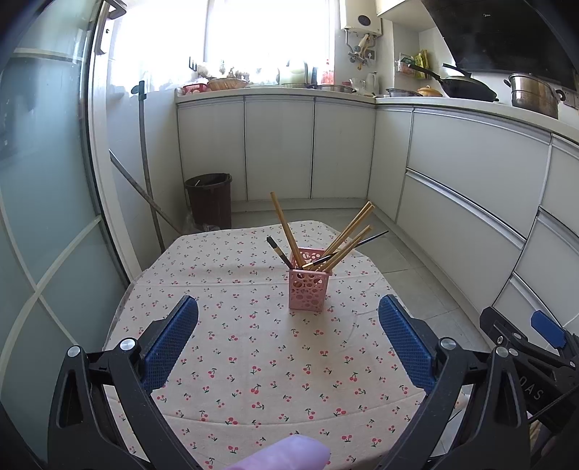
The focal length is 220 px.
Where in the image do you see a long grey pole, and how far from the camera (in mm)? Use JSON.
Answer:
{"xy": [147, 170], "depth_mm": 628}

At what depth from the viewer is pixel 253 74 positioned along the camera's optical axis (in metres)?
1.44

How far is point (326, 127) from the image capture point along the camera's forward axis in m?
1.20

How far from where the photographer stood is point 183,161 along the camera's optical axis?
118.0 centimetres

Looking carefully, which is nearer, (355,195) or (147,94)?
(147,94)

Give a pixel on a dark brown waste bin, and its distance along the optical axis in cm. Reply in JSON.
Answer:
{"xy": [209, 201], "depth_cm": 104.9}

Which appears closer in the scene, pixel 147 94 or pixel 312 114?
pixel 147 94

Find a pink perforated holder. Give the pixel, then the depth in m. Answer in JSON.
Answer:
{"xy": [308, 289], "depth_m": 0.392}

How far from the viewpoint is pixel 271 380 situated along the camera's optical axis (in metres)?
0.29

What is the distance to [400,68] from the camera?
45.21 inches

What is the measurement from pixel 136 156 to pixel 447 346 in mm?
942

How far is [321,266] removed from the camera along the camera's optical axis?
0.39 meters

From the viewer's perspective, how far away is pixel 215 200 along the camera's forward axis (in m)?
1.06

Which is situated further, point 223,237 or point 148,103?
point 148,103

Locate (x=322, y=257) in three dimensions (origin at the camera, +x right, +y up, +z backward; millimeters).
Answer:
(60, -39, -401)

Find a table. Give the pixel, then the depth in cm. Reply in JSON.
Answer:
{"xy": [224, 365], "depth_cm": 30.5}

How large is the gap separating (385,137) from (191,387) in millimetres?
1385

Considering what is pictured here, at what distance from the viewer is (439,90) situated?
41.76 inches

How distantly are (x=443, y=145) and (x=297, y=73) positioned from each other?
1194mm

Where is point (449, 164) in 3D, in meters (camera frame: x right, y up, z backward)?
(0.634, 0.285, -0.686)

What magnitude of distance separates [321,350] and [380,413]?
0.15 meters
